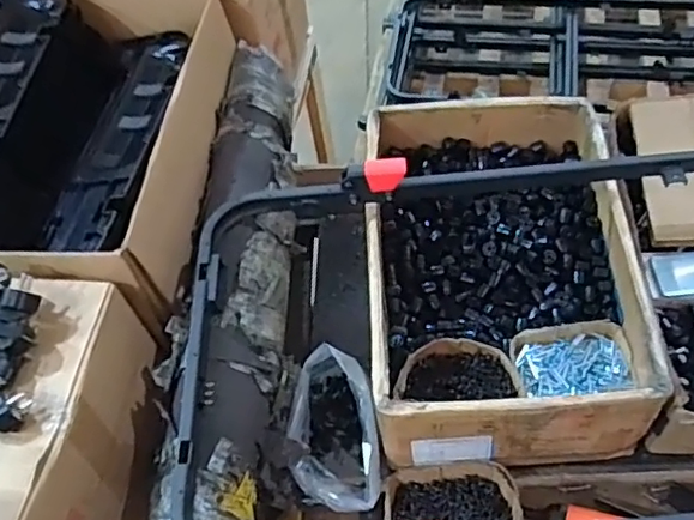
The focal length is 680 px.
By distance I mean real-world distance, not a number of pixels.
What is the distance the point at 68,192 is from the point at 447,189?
54.8cm

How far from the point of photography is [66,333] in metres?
0.807

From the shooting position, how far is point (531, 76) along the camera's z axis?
7.542ft

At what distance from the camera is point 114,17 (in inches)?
47.75

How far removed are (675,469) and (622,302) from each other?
0.246 m

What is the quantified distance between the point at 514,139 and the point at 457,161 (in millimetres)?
105

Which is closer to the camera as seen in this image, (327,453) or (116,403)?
(116,403)

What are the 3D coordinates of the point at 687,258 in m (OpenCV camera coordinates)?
(0.516, -0.004, 0.982)

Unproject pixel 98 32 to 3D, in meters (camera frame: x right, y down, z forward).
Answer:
(-0.399, -0.366, 1.216)

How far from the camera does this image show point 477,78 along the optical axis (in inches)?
92.36

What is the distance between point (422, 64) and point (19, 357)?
6.166 feet

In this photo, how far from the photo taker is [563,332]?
36.47 inches

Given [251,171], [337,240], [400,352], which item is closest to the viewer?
[400,352]

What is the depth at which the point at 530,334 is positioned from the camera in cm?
92.9

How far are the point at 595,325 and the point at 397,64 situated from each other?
4.614 ft

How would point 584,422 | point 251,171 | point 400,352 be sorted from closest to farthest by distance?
point 584,422
point 400,352
point 251,171

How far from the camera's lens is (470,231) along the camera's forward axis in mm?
1051

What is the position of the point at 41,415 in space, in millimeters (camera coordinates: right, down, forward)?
(-318, 166, 741)

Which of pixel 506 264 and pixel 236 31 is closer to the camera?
pixel 506 264

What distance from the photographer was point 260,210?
0.956 m

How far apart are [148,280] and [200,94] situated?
1.072ft

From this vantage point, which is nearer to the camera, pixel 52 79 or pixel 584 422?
pixel 584 422

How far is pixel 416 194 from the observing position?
1.103 m
